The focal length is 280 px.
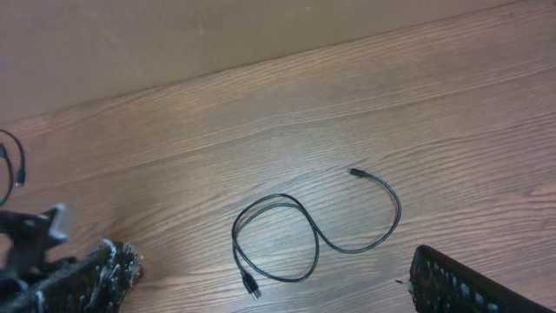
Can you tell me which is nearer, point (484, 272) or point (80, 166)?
point (484, 272)

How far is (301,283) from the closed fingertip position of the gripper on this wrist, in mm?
395

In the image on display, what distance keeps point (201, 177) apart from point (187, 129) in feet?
0.341

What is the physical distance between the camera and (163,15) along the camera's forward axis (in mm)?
441

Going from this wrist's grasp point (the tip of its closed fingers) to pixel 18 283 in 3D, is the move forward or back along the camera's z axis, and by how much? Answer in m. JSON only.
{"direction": "forward", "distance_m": 0.167}

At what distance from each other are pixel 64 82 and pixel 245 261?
0.468m

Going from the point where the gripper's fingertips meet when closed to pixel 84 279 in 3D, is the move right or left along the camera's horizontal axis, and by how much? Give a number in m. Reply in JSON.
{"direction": "left", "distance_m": 0.048}

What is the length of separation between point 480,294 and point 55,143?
70.8 cm

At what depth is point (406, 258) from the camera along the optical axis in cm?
44.8

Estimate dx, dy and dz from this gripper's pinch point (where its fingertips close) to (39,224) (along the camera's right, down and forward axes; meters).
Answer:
(-0.259, 0.041, 0.211)

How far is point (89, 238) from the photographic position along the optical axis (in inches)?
19.63

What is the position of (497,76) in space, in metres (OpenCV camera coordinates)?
(0.426, -0.151, 0.536)

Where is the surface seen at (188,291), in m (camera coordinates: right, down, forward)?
(-0.142, 0.223, 0.458)

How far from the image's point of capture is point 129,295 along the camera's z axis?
46.4 centimetres

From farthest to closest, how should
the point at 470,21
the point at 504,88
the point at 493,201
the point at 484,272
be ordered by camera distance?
the point at 470,21 > the point at 504,88 > the point at 493,201 > the point at 484,272

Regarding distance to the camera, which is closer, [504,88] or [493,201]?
[493,201]

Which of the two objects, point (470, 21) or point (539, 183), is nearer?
point (539, 183)

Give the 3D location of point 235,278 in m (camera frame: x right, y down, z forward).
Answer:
(-0.065, 0.201, 0.459)

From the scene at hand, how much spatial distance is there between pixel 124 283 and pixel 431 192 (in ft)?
1.642

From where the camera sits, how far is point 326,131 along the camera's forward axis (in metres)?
0.529

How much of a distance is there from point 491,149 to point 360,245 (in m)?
0.291

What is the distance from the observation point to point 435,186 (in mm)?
481

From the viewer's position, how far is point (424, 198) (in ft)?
1.560

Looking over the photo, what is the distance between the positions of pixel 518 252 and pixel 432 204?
0.460 feet

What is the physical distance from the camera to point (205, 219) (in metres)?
0.494

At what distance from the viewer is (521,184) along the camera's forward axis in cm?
47.0

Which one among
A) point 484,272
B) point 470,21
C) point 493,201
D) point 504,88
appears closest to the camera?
point 484,272
